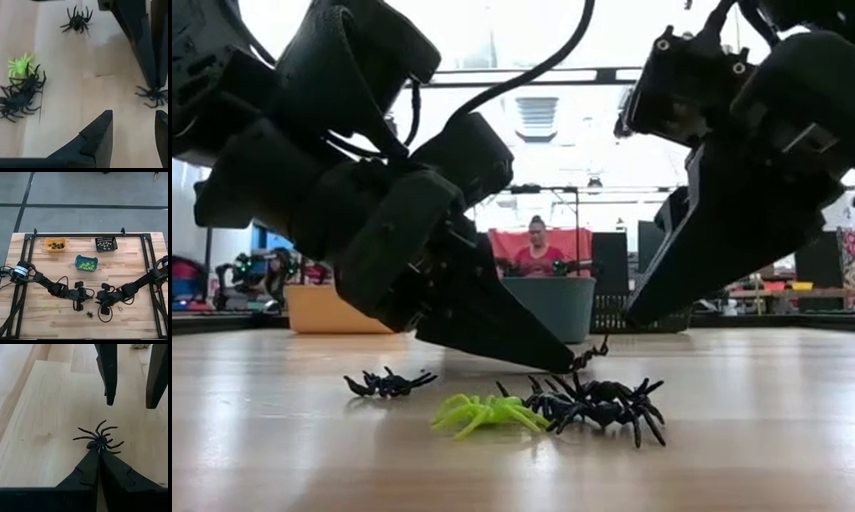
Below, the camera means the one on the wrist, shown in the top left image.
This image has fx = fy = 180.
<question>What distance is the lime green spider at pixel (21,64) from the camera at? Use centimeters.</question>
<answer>17.3 centimeters, roughly.</answer>
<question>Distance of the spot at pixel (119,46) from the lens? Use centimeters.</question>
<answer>Estimated at 16.0 centimeters.</answer>
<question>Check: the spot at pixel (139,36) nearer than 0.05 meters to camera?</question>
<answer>no</answer>
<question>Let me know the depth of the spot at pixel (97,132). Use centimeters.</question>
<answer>Depth: 7.6 centimeters.</answer>
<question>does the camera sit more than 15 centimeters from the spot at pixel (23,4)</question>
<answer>yes</answer>
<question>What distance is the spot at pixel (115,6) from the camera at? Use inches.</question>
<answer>Maybe 4.6 inches.</answer>
